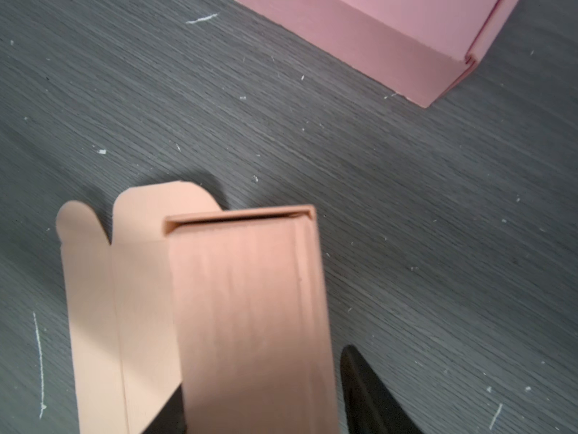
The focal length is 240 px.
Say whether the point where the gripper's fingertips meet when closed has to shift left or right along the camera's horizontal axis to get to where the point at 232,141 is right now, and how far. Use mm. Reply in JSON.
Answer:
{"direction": "left", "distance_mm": 36}

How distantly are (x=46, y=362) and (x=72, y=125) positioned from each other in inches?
6.91

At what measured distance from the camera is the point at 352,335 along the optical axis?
162mm

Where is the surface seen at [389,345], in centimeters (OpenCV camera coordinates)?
(6.5, 7.9, 16.0)

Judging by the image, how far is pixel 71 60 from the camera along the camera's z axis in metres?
0.182

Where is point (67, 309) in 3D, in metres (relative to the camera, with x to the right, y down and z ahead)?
(-0.172, 0.067, 0.182)

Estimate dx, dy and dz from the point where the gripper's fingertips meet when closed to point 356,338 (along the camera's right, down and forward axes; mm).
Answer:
(48, 24, 68)

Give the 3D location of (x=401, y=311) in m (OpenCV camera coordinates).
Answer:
(0.073, 0.058, 0.159)

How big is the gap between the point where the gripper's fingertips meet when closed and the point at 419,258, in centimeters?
11.2

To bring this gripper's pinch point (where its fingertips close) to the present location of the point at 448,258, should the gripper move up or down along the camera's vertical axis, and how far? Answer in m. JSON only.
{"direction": "up", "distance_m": 0.027}

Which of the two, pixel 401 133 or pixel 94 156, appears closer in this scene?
pixel 401 133

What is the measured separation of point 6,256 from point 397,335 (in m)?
0.303

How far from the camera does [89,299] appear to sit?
18.0cm

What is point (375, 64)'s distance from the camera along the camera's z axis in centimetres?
14.8

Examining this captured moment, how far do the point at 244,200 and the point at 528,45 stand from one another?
19.6cm

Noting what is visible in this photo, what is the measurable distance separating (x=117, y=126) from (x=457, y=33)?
21.6 cm

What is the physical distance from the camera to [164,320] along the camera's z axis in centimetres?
17.4

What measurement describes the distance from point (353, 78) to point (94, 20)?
0.197 m

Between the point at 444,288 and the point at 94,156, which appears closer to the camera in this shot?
the point at 444,288

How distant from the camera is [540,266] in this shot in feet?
0.497

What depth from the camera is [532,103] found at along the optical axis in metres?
0.152

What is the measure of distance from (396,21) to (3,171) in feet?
0.968

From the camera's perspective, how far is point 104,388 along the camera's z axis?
179 mm

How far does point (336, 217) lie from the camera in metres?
0.163

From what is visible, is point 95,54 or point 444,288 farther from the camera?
point 95,54
